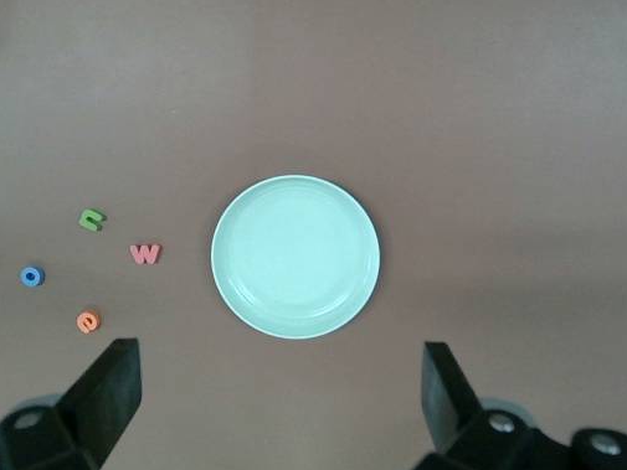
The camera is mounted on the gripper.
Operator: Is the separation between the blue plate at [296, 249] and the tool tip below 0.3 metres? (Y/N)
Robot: N
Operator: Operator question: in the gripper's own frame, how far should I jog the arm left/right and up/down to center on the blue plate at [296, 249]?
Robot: left 0.011 metres / down 0.075 metres
